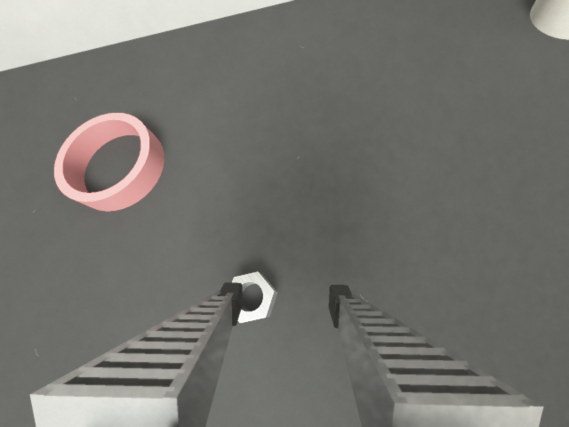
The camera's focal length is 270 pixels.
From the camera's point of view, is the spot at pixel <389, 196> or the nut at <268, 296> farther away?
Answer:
The spot at pixel <389, 196>.
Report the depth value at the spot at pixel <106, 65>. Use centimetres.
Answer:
Approximately 31.6 cm.
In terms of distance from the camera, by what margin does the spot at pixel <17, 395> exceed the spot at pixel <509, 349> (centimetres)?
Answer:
Approximately 2.9 cm.
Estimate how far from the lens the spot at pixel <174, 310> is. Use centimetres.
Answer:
Approximately 21.0 cm.
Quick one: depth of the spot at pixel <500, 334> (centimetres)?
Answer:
Approximately 17.8 cm.
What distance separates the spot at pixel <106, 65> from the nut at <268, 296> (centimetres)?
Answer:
Approximately 33.5 cm.
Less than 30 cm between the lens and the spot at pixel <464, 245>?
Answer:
Yep.
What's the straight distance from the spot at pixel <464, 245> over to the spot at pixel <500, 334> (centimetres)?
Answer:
Approximately 6.2 cm.
